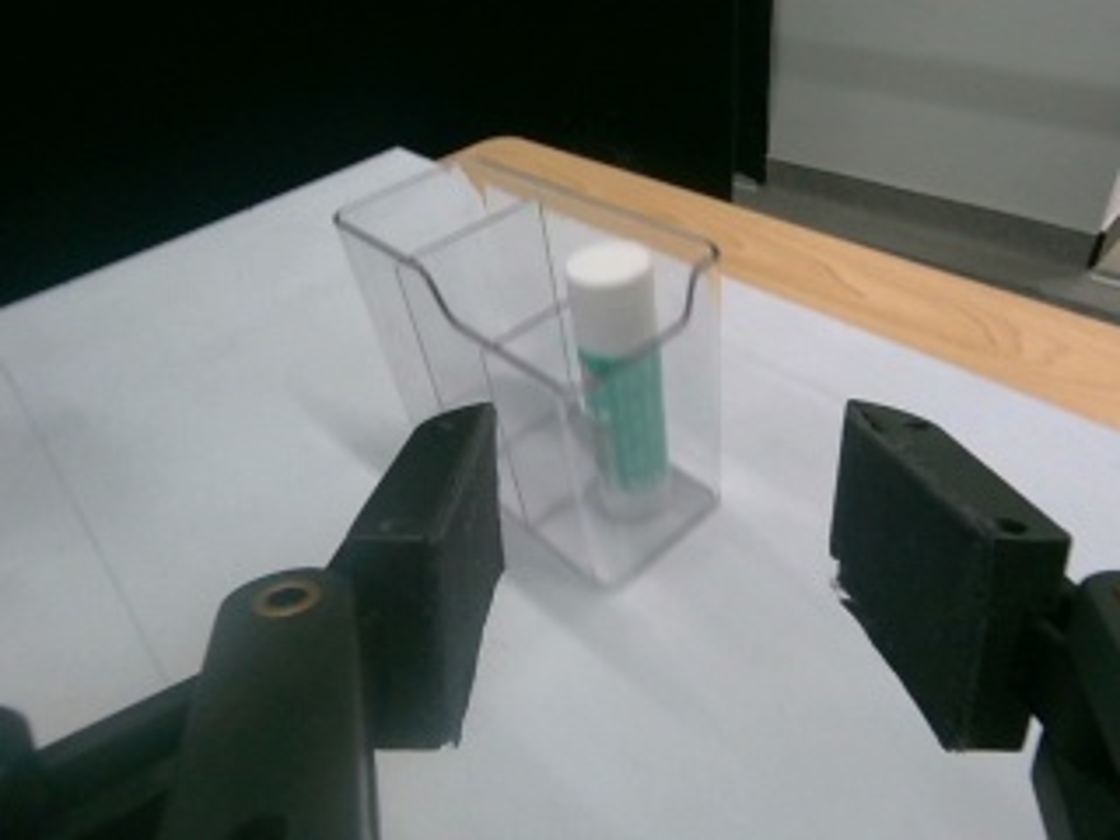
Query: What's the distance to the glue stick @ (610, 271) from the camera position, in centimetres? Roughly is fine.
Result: 22 centimetres.
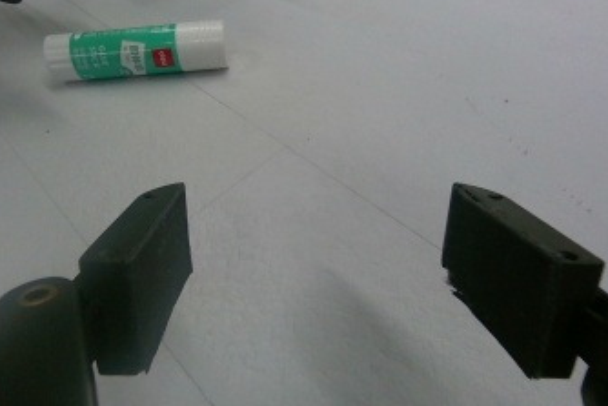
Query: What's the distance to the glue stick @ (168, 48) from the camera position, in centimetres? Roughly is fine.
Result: 21 centimetres.
